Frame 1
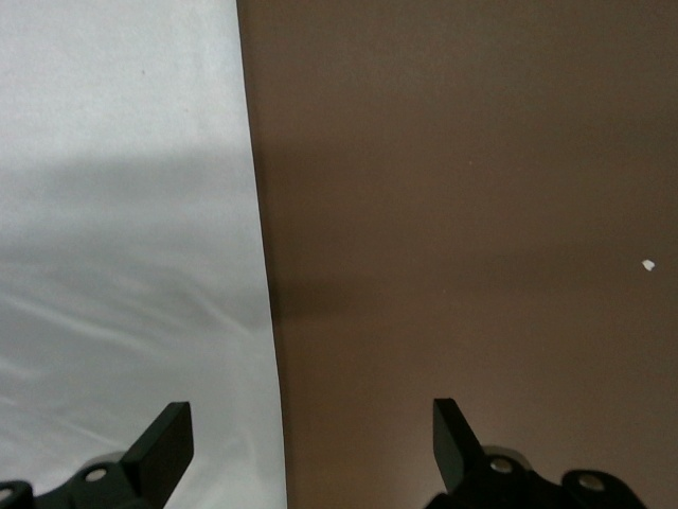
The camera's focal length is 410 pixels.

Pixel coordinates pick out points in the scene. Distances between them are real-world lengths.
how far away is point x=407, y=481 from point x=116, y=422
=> Roughly 10.3 in
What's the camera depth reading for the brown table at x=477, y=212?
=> Roughly 11.7 in
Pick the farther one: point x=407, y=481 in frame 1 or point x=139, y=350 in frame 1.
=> Point x=407, y=481 in frame 1
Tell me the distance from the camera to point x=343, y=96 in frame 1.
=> Roughly 10.5 in
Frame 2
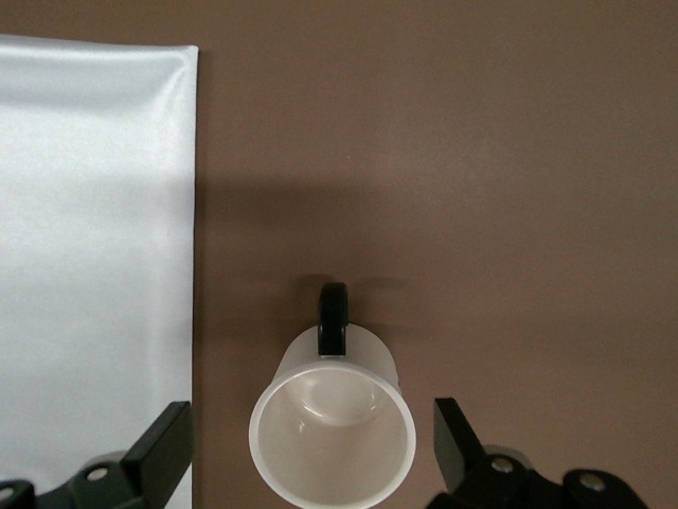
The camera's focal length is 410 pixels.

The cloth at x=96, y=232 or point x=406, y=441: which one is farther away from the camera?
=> The cloth at x=96, y=232
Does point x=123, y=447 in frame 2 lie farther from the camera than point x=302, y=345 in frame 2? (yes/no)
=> Yes
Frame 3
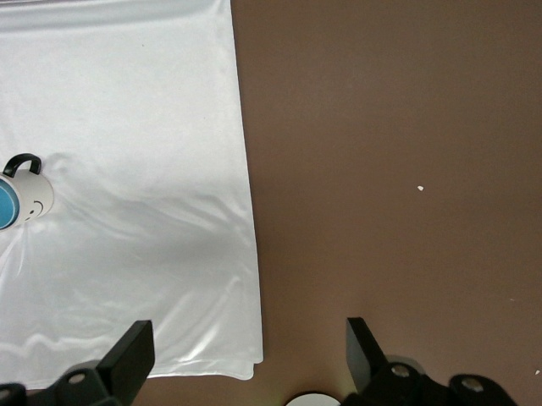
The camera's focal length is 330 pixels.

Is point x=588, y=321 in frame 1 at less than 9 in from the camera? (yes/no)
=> No
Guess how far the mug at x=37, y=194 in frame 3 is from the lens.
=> Roughly 21.4 in
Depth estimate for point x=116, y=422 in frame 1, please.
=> Roughly 13.4 in
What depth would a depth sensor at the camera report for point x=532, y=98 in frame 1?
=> Roughly 10.7 in
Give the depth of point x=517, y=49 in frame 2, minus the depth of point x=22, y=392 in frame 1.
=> -2.0 in
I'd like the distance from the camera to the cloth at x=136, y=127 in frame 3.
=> Roughly 21.9 in
